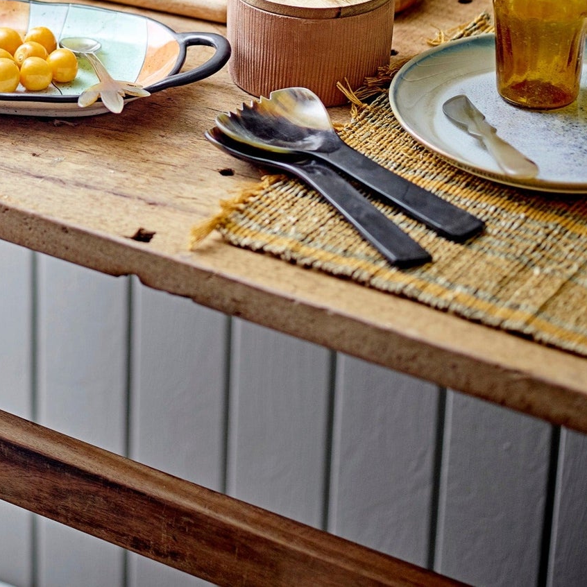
Input: Could you estimate how far the wooden lidded jar at (309, 16) is from the camera? Roughly is fine. Tell me briefly.
Output: The depth is 1.3 m.
Input: I'm wondering how far the wooden lidded jar at (309, 16) is from the dark handled serving utensil at (325, 146). Roughly is fine. Tell me briefly.
Output: Around 0.1 m.
Input: Work out how far the dark handled serving utensil at (325, 146) is from the camera's viewpoint. Roughly is fine. Tell me briefly.
Output: 1.3 m.
